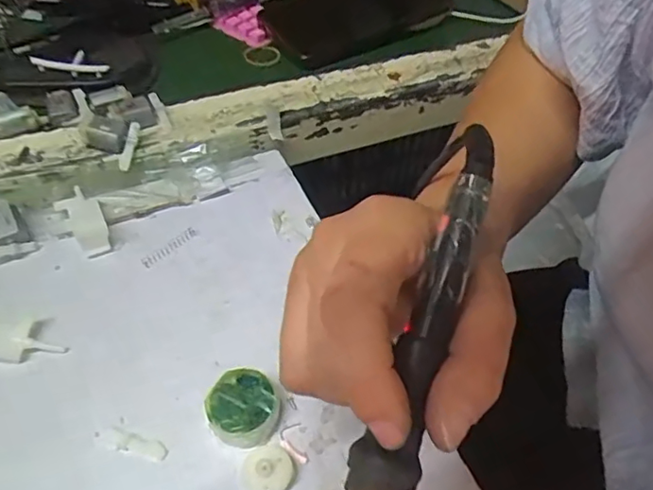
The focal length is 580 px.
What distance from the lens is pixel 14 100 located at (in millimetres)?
419

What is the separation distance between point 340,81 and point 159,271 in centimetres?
20.8

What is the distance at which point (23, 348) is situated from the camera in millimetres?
301

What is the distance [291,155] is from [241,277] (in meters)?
0.14

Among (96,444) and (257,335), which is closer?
(96,444)

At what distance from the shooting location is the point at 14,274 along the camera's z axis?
1.104ft

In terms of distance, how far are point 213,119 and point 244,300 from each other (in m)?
0.15

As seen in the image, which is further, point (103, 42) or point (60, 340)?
point (103, 42)

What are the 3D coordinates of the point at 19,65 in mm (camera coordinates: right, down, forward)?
(-220, -128, 430)

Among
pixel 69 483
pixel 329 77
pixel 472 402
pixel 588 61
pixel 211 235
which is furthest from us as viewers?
pixel 329 77

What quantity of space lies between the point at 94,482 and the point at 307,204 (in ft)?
0.65

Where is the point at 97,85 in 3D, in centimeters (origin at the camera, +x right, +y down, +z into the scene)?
(-16.4, -11.5, 42.9)

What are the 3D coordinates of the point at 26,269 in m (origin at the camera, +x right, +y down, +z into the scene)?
(-0.170, 0.014, 0.340)

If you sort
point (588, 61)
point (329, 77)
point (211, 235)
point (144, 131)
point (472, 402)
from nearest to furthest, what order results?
point (472, 402) < point (588, 61) < point (211, 235) < point (144, 131) < point (329, 77)

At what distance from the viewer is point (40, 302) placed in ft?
1.06

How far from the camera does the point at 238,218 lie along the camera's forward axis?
37.2cm

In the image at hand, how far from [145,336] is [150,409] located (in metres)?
0.04

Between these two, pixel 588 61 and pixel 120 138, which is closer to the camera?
pixel 588 61

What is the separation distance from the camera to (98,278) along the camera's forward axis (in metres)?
0.34

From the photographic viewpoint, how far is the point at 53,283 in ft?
1.10

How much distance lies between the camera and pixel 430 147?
508 mm

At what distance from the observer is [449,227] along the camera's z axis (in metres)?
0.20

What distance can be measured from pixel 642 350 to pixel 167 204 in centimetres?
28.0
